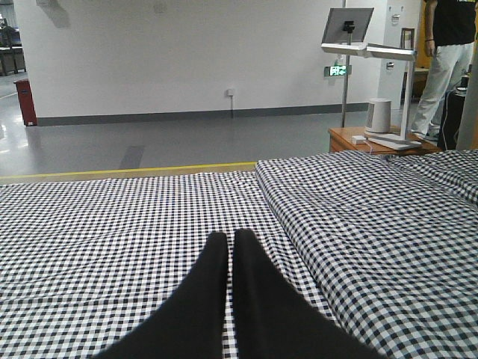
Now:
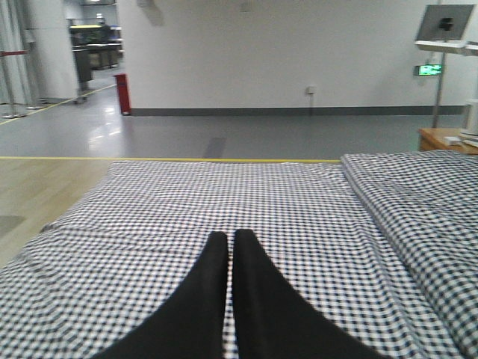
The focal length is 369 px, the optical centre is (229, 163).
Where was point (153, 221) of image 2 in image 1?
[37, 260]
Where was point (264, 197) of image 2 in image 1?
[173, 216]
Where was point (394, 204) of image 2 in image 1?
[305, 213]
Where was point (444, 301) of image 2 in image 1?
[355, 323]
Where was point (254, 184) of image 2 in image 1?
[164, 201]
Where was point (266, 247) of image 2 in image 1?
[170, 278]
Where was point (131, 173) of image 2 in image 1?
[17, 200]
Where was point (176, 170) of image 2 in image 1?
[75, 191]
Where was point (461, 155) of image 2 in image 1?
[366, 155]
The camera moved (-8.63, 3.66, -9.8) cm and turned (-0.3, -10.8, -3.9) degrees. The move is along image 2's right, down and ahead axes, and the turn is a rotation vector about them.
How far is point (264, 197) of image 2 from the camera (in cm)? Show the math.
In image 1: (173, 216)
Lens distortion: small
Corrected for the turn = (173, 216) rotated by (0.3, 10.8, 3.9) degrees = (240, 212)
Parallax in x = 240 − 264 = -24 px
Pixels from centre = 240 − 229 = 11 px
Depth = (focal length × move right − pixels from centre × move ahead) / parallax = (369 × (-8.63) − 11 × (-9.8)) / (-24) = (-3184.47 − (-107.8)) / (-24) = -3076.67 / (-24) = 128.2 cm
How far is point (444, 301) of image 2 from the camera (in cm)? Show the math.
In image 1: (355, 323)
Lens distortion: small
Corrected for the turn = (355, 323) rotated by (0.3, 10.8, 3.9) degrees = (426, 346)
Parallax in y = 346 − 301 = 45 px
Pixels from centre = 346 − 163 = 183 px
Depth = (focal length × move down − pixels from centre × move ahead) / parallax = (369 × 3.66 − 183 × (-9.8)) / 45 = (1350.54 − (-1793.4)) / 45 = 3143.94 / 45 = 69.9 cm
